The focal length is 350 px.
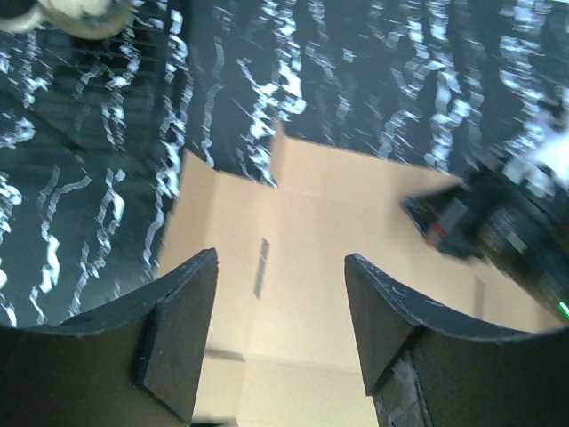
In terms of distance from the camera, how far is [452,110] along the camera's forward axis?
432 mm

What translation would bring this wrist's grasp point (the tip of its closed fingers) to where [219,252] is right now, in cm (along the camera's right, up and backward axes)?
(-6.7, -1.8, -21.2)

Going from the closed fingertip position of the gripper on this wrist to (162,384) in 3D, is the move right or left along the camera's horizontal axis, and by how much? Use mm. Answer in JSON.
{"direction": "left", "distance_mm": 29}

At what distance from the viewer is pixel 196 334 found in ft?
0.385

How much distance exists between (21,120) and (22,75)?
0.050 m

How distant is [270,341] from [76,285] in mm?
200

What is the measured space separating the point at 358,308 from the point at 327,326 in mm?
252

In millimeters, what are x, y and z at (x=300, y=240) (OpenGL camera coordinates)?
(16, -26, -376)

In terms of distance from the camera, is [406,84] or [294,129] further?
[406,84]

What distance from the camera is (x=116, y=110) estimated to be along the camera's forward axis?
0.368 meters

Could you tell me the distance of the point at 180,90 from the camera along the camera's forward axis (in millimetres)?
383

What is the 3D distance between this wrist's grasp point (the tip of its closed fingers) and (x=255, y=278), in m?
0.220

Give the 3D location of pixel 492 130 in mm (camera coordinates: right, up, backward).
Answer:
(263, 110, -436)

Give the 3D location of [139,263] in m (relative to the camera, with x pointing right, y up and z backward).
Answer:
(-0.148, -0.047, -0.348)

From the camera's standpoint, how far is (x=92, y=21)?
0.330 metres

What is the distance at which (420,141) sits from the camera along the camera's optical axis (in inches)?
16.43

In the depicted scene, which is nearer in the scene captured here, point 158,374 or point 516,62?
point 158,374

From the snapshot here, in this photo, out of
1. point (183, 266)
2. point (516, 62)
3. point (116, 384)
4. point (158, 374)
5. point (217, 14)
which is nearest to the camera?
point (116, 384)

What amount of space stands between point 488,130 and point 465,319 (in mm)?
436

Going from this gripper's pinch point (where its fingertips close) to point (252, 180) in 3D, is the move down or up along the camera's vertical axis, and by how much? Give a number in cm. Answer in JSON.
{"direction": "up", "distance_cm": 5.9}

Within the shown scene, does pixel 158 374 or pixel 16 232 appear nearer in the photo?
pixel 158 374

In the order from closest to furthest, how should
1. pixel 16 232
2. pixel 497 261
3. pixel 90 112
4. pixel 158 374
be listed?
pixel 158 374
pixel 497 261
pixel 16 232
pixel 90 112

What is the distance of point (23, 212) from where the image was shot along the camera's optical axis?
1.113ft

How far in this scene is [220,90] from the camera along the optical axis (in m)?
0.390

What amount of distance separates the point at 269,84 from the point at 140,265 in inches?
9.67

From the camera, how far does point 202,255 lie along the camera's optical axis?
0.442 feet

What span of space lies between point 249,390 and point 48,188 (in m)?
0.286
